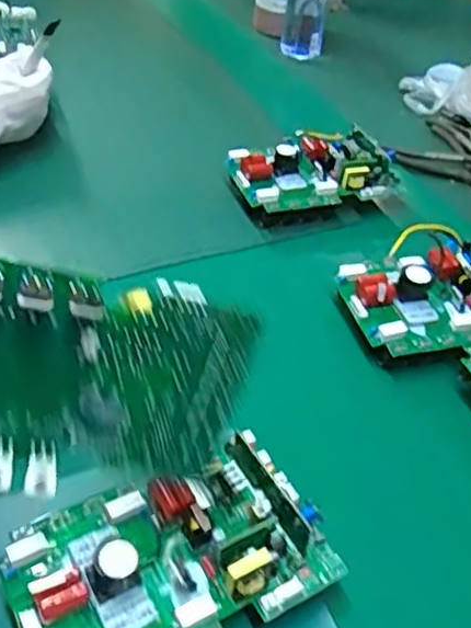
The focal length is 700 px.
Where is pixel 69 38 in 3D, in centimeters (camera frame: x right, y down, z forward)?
(-31.0, -51.3, 127.1)

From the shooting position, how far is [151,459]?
0.396 m

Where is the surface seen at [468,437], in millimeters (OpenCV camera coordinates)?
(214, 113, 663)

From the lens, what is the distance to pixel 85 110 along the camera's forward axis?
129.2cm

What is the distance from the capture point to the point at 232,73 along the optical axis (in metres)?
1.212

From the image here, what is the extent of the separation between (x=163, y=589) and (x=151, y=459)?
0.236 feet

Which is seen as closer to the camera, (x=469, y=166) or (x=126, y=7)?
(x=469, y=166)

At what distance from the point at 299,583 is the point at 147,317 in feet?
0.610

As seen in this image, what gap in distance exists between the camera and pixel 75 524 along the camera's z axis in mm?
429

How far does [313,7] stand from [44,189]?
1.722 feet

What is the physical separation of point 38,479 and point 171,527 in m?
0.108

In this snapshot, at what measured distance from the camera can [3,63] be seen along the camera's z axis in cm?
71.9

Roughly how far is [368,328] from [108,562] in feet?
0.966

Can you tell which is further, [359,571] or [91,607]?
[359,571]

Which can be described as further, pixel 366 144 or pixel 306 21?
pixel 306 21

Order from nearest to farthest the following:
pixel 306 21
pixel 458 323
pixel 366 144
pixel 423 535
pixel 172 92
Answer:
pixel 458 323 < pixel 423 535 < pixel 366 144 < pixel 306 21 < pixel 172 92

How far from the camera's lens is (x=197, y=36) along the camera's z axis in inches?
48.80

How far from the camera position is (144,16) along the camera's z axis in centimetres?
126.3

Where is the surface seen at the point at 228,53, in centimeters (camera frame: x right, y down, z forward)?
(-1.3, -46.3, 122.0)

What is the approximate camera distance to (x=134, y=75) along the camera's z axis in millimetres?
1270

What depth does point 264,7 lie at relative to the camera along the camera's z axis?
3.710 ft

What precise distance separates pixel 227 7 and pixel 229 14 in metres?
0.014

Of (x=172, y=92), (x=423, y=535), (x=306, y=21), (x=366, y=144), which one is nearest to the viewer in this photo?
(x=423, y=535)
